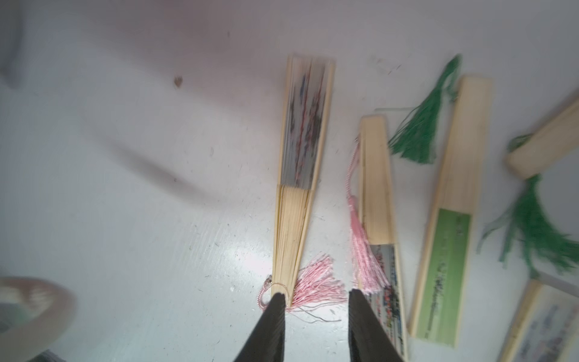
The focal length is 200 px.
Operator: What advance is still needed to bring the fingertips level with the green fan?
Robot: ~9cm
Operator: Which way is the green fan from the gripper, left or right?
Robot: right
